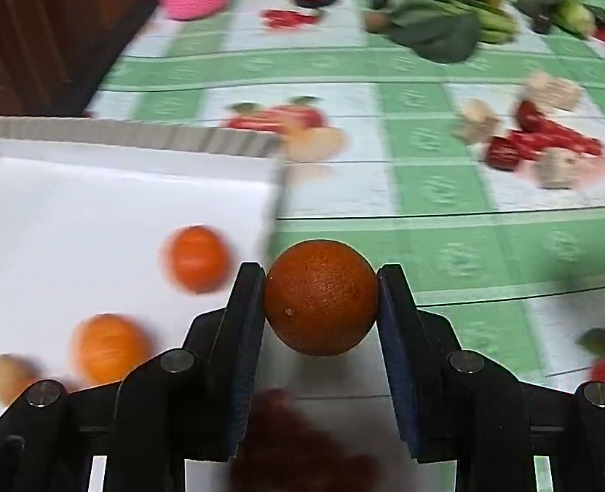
I'm trying to figure out if the spot at pixel (226, 211) or the spot at pixel (86, 72) is closer to the camera. Which?
Answer:
the spot at pixel (226, 211)
Estimate, in the real 3D scene, the distance from the white tray near (55, 206) to the tan fruit near (8, 377). I need it in m.
Answer:
0.13 meters
distance camera the green fruit-print tablecloth near (470, 199)
I need it in m.
Answer:
0.26 meters
Distance of the white tray near (55, 206) from the lens? I need it in m.
Answer:
0.25 meters
Give me the depth of the tan fruit near (8, 377). I need it in m.
Answer:
0.16 meters
Distance of the spot at pixel (461, 439) from the lens? I need it in m.
Answer:
0.07 meters
What is the distance between the green fruit-print tablecloth near (470, 199) and the spot at pixel (461, 439), measured point to point? I need it in m.
Answer:
0.21 meters
